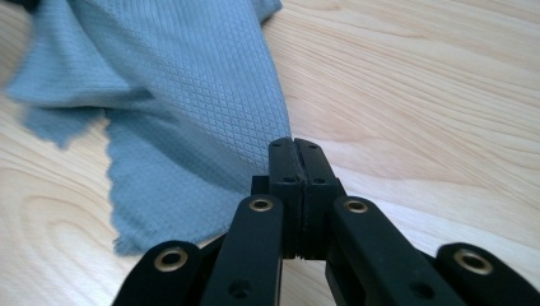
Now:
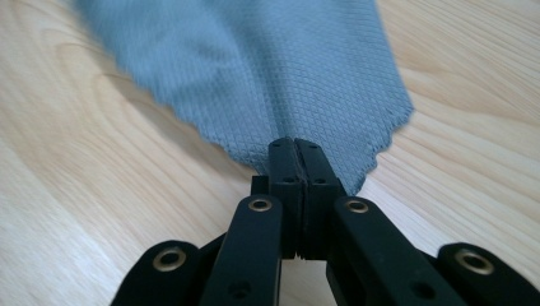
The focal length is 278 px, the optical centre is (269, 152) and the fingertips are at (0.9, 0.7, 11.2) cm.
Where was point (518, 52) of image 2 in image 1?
[445, 105]
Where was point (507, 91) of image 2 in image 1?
[436, 149]
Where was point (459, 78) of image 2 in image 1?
[386, 143]
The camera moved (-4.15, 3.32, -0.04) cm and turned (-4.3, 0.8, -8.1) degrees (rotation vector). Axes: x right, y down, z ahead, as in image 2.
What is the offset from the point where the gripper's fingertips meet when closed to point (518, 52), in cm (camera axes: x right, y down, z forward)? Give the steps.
Same point in image 1: (445, 105)
Lens distortion: small
Corrected for the turn = (445, 105) rotated by (4.3, -0.8, 8.1) degrees = (448, 109)
Shift in x = 448 - 518 = -70 px
Pixels from centre = 448 - 269 = 179 px
Depth = (focal length * move right - pixels from centre * move ahead) / shift = (278 * (-4.15) - 179 * (-0.04)) / (-70) = (-1153.7 - (-7.16)) / (-70) = -1146.54 / (-70) = 16.4 cm
Right of the camera: about 14.9 cm
Down from the camera: about -5.9 cm
From the fingertips = (right, down, depth) - fingertips = (14.9, -5.9, 16.4) - (0.9, 0.7, 11.2) = (14.0, -6.6, 5.2) cm
Between the fingers? no
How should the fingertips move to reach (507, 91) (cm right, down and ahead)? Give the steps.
Same point in image 1: (436, 149)
Lens distortion: small
Corrected for the turn = (436, 149) rotated by (4.3, -0.8, 8.1) degrees = (431, 151)
Shift in x = 431 - 507 = -76 px
Pixels from centre = 431 - 269 = 162 px
Depth = (focal length * move right - pixels from centre * move ahead) / shift = (278 * (-4.15) - 162 * (-0.04)) / (-76) = (-1153.7 - (-6.48)) / (-76) = -1147.22 / (-76) = 15.1 cm
Right of the camera: about 13.1 cm
Down from the camera: about -3.4 cm
From the fingertips = (right, down, depth) - fingertips = (13.1, -3.4, 15.1) - (0.9, 0.7, 11.2) = (12.2, -4.1, 3.9) cm
Between the fingers? no
